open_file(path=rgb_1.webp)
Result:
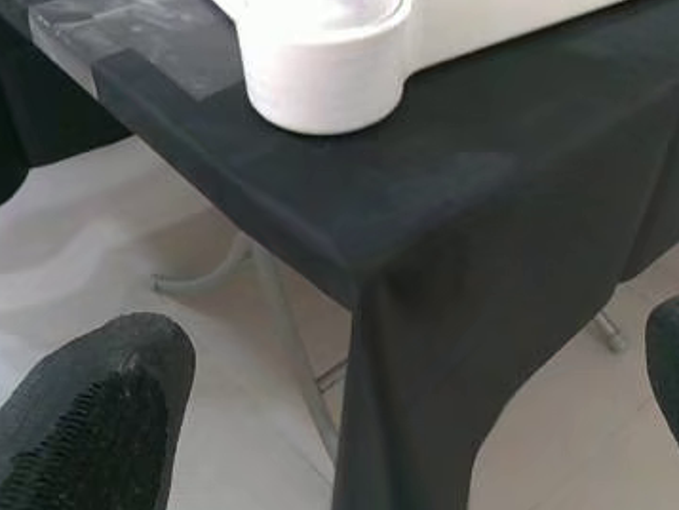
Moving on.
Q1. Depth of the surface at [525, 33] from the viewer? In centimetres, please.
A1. 30.5

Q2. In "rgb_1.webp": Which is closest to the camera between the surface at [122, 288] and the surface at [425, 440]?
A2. surface at [425, 440]

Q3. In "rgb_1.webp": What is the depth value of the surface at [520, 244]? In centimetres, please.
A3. 26.7

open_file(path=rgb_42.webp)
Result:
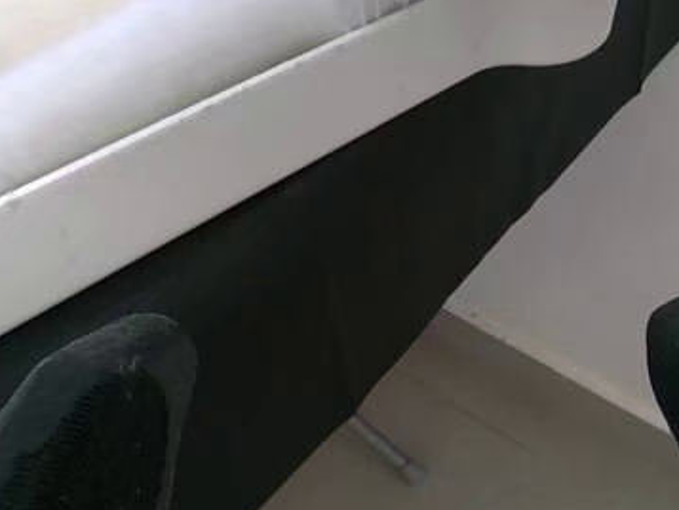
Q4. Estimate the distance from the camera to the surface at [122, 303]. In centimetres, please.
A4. 18.8

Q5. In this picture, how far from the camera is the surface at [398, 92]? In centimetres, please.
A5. 21.7

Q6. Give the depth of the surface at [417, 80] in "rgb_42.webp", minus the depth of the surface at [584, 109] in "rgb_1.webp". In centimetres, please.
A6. -5.7

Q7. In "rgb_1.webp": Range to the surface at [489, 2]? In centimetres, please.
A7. 28.5

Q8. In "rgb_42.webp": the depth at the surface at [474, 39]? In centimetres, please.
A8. 22.3

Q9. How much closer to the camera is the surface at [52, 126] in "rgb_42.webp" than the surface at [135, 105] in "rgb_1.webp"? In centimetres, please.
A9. 10.7

